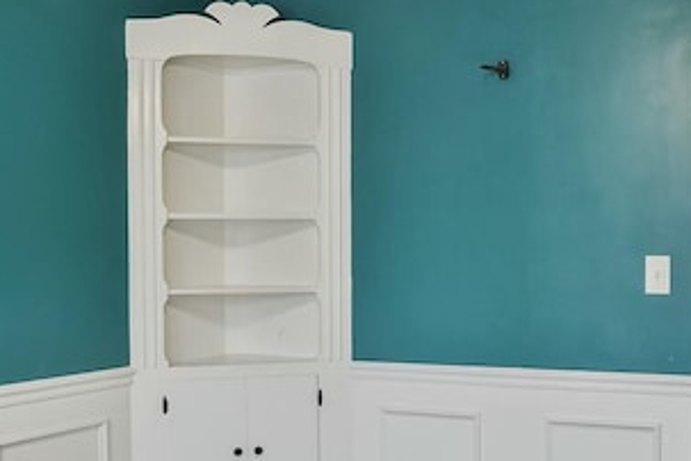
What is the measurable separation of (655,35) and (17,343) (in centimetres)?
240

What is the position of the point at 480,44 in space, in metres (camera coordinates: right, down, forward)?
(0.51, -0.70, 3.75)

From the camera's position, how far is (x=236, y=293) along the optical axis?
12.9 ft

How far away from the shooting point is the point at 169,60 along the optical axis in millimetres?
4019

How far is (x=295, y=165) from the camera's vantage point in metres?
4.13

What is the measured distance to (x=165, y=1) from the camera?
4.08 m

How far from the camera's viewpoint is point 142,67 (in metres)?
3.88

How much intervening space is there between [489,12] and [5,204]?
1.82 meters

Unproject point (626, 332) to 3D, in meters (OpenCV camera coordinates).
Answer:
(0.99, 0.36, 3.41)

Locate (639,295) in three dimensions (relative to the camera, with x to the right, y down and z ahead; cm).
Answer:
(103, 23, 339)

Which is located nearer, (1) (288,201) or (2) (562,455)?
(2) (562,455)

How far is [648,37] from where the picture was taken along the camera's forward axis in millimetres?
3404

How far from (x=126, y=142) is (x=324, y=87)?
78cm

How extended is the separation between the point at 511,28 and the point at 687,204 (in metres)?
0.94

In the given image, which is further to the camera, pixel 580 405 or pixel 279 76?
pixel 279 76

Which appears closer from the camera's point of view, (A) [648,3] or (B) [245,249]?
(A) [648,3]

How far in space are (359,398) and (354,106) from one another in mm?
1163

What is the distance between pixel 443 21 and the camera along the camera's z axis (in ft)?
12.6

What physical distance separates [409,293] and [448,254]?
224mm

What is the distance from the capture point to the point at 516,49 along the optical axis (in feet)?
12.1

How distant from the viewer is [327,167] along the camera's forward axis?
400 centimetres
